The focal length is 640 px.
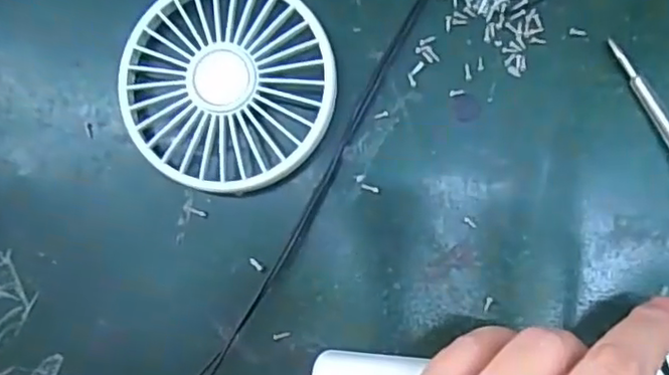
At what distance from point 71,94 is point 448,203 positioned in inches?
6.64

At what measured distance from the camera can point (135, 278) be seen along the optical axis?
0.874 ft

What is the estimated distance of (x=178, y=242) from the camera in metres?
0.265

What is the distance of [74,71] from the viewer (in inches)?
11.08

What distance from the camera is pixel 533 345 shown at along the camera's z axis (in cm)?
20.3

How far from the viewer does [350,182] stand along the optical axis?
0.856 ft

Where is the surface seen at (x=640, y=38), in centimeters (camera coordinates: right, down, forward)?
(11.9, -5.8, 25.1)

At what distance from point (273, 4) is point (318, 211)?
0.087 m

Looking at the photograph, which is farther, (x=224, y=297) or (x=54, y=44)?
(x=54, y=44)

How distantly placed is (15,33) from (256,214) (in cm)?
13.8

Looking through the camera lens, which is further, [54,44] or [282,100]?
[54,44]

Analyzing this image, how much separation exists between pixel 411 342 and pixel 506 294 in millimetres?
42

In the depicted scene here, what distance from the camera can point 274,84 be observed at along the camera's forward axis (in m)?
0.257

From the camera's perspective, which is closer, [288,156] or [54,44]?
[288,156]

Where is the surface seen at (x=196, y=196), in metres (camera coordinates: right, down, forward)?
(-0.058, 0.004, 0.267)

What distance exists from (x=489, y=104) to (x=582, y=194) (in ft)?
0.167

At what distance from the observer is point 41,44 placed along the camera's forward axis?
0.284 meters

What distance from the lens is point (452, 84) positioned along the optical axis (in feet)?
0.858

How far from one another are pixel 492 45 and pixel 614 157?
0.212 ft

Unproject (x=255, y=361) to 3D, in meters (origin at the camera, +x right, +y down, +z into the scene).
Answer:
(-0.032, 0.070, 0.258)

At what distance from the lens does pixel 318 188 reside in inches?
10.30
